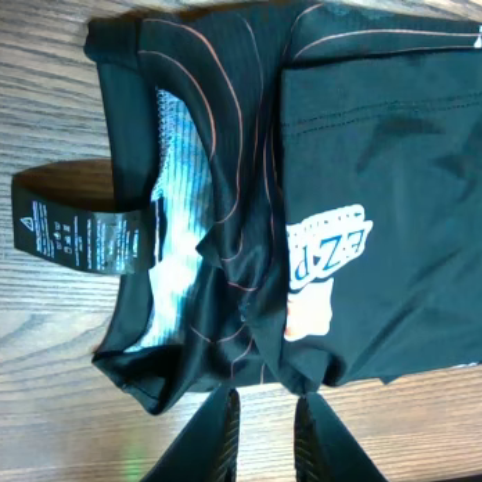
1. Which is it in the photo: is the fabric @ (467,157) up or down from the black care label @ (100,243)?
up
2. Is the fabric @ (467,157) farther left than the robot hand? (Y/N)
N
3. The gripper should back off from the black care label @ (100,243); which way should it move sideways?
right
